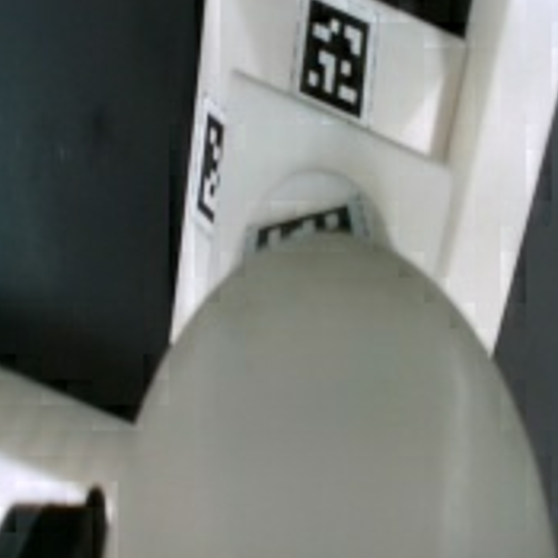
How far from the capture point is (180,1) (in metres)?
0.175

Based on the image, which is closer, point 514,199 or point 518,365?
point 514,199

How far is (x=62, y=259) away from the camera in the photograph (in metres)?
0.194

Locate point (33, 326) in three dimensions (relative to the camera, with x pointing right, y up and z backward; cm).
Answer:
(-9.4, -1.0, -19.9)

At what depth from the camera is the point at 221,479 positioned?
0.066 metres

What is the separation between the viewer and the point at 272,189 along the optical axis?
123 millimetres

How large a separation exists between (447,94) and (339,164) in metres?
0.067

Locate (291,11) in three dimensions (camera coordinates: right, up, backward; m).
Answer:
(0.004, 0.049, -0.164)

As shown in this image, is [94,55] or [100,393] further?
[100,393]

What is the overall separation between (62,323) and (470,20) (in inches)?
6.43

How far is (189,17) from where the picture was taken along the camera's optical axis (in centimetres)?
17.6

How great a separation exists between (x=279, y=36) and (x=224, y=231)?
0.055 meters

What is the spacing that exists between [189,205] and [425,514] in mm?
132

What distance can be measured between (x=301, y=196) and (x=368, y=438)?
2.26 inches

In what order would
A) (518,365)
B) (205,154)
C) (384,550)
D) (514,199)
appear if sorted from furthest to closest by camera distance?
1. (518,365)
2. (205,154)
3. (514,199)
4. (384,550)

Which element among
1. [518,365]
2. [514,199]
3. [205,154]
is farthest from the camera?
[518,365]

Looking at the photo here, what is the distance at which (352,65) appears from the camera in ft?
0.543

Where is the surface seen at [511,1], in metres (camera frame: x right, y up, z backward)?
(0.067, 0.045, -0.143)

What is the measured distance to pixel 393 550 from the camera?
6.4cm

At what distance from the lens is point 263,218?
0.122 metres

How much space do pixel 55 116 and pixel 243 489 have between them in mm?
148

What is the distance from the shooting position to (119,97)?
182mm
